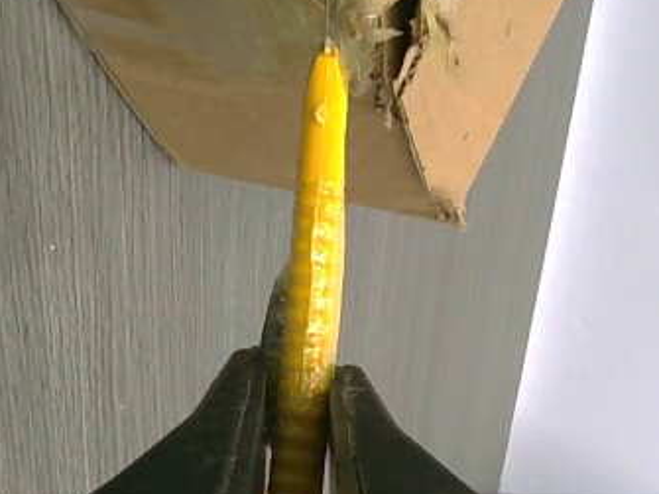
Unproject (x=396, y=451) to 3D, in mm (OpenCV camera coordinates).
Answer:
(8, 25, 94)

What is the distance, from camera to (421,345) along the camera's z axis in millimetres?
546

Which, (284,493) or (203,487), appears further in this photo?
(284,493)

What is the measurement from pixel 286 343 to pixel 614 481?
0.811m

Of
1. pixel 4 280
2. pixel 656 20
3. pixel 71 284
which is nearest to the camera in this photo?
pixel 4 280

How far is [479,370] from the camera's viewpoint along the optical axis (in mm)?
687

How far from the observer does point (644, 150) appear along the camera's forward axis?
73.6 cm

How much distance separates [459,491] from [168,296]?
226 millimetres

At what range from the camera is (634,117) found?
0.733 m

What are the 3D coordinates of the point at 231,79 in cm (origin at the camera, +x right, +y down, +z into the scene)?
(-2.7, -4.5, 21.0)

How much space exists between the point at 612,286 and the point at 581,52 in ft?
0.781

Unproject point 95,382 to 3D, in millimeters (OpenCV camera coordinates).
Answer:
(-84, 49, 271)

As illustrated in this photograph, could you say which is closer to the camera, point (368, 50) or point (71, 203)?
point (368, 50)

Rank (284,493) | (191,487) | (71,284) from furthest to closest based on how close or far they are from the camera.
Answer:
(71,284) → (284,493) → (191,487)

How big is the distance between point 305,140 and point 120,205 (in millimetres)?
147

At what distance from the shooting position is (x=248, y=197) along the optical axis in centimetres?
32.5

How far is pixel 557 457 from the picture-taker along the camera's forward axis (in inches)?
33.97

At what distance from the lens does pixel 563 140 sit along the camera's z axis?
28.52 inches

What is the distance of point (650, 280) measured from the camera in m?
0.763

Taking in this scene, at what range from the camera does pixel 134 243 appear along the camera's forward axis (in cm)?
27.2

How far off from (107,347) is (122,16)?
119 millimetres

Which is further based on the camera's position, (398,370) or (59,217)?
(398,370)

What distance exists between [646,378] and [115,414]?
0.650 m
